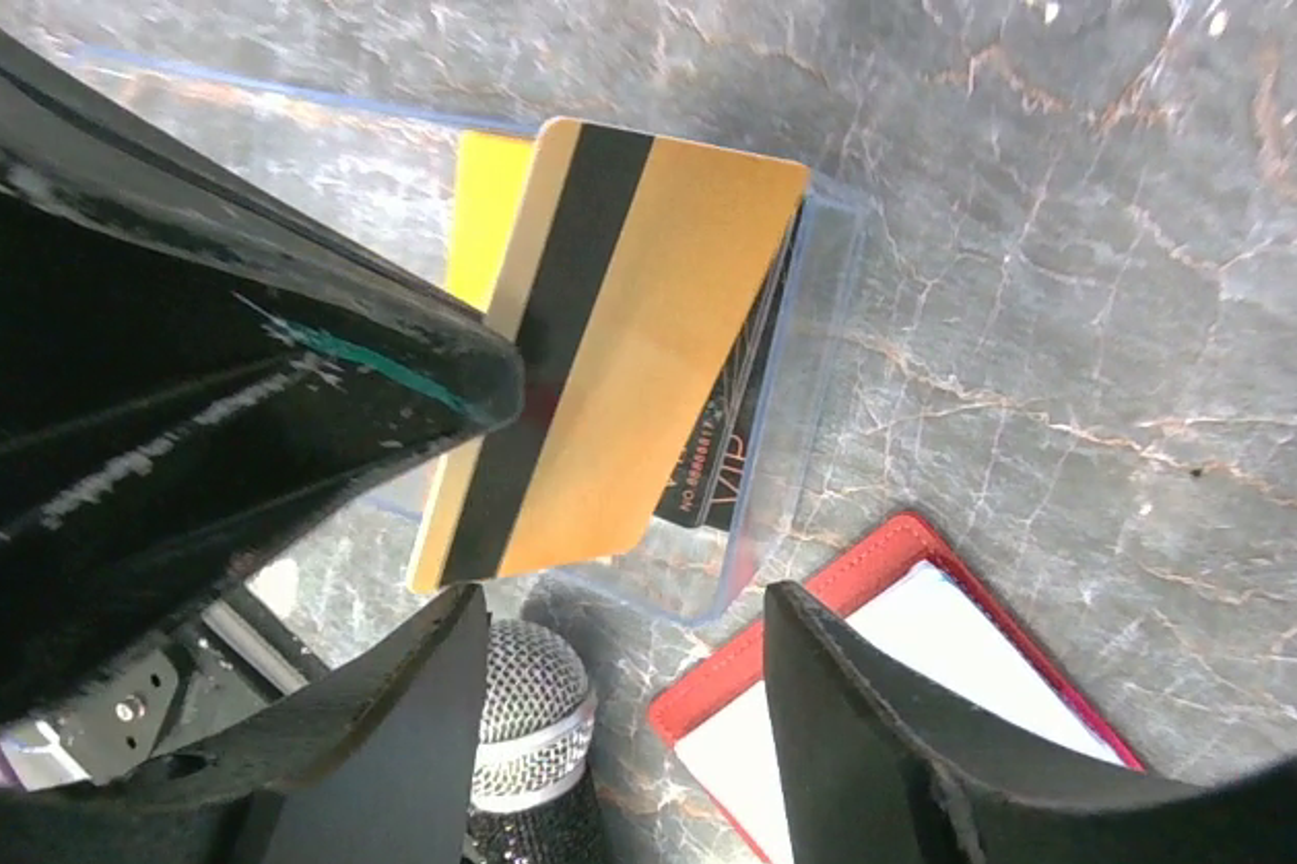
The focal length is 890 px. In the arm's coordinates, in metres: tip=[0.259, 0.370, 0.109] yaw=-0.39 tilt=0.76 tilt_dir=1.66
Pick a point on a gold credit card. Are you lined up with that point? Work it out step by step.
Gold credit card: pixel (652, 215)
Spot straight below the gripper: (783, 484)
Offset right in the picture ~ 0.003 m
Offset up in the picture ~ 0.062 m
Picture right, in the arm's axes = (cos(yaw), sin(yaw)) = (cos(-0.39), sin(-0.39)) = (0.925, -0.380)
Picture up, in the arm's axes = (-sin(yaw), cos(yaw)) = (0.380, 0.925)
Move = offset right * picture right + offset up * picture up = 0.003 * (0.925, -0.380) + 0.062 * (0.380, 0.925) = (0.026, 0.056) m
Goal = tip + move = (0.259, 0.370) + (0.026, 0.056) = (0.285, 0.426) m
Length of the move = sqrt(0.026**2 + 0.056**2) = 0.062 m
Lined up (within 0.02 m)? 0.062 >= 0.02, so no
